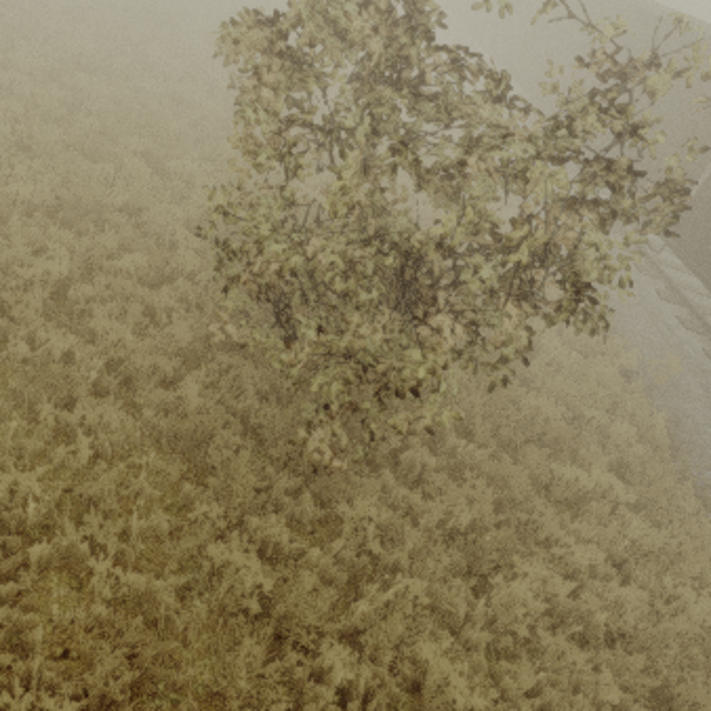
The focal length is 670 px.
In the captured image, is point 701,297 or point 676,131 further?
point 701,297

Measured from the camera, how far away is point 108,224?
9.64 metres

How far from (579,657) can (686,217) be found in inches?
387

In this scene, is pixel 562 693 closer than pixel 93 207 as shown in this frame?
Yes

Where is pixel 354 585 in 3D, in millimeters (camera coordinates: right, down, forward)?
(-75, 2186, 7124)

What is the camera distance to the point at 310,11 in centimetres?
535

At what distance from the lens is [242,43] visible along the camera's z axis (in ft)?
18.4

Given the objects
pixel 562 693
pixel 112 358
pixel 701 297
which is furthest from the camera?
pixel 701 297

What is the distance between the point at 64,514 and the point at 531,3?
25075 millimetres

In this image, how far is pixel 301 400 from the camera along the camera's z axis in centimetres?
837

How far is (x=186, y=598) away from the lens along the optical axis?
244 inches

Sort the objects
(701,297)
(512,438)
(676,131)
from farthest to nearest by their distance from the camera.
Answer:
(701,297), (676,131), (512,438)

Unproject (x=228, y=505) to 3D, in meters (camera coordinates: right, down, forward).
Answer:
(-1.30, 1.42, 6.84)

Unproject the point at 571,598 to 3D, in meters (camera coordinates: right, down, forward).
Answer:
(2.16, 2.42, 7.86)

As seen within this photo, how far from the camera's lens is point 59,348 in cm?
724

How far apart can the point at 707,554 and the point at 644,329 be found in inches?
210

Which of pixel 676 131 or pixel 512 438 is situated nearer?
pixel 512 438

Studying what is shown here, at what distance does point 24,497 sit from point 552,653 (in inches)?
204

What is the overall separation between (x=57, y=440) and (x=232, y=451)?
178 cm

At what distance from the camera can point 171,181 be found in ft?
37.8

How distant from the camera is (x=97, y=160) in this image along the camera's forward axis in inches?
434

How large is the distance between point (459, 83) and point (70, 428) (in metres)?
5.24

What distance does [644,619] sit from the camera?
802cm
